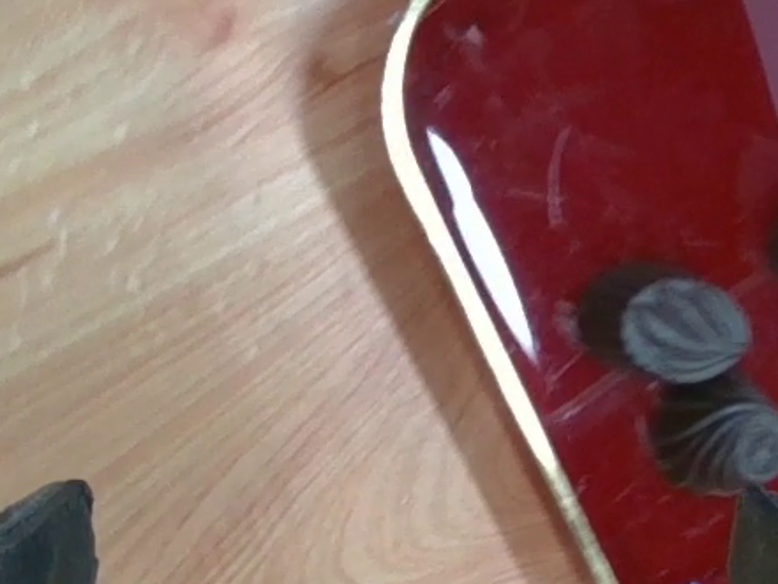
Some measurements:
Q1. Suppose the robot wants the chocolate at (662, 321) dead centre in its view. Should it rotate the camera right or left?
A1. right

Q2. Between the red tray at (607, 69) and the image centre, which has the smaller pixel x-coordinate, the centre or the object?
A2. the centre

